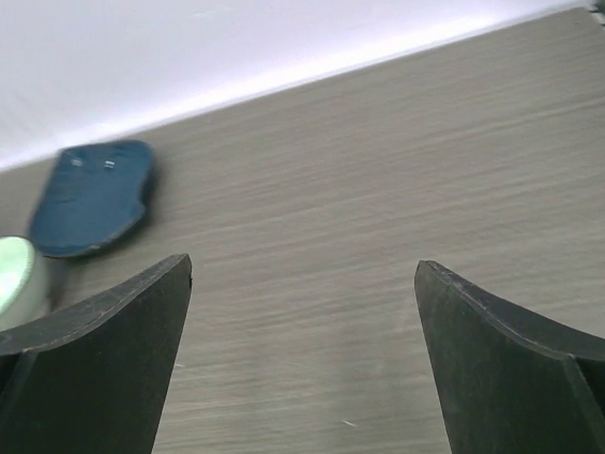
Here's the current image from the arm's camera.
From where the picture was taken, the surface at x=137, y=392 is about 0.107m away.
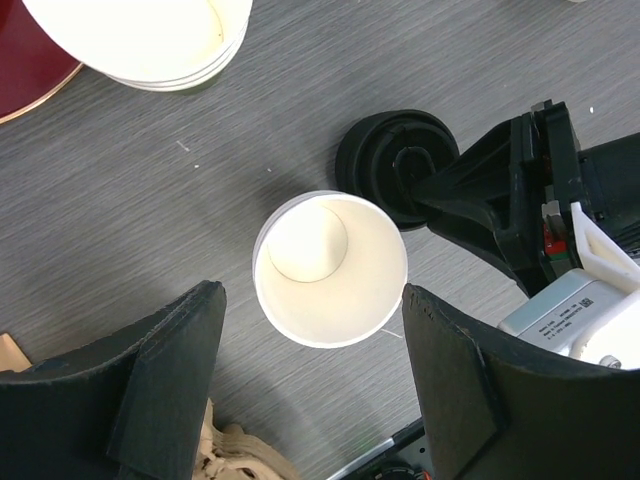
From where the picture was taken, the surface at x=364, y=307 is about 0.243m away.
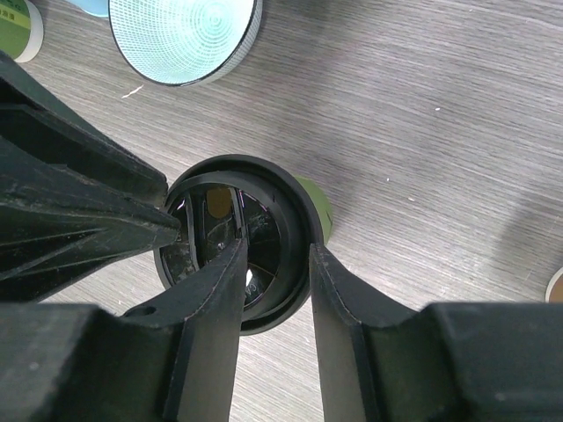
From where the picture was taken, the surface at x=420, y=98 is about 0.238m away.
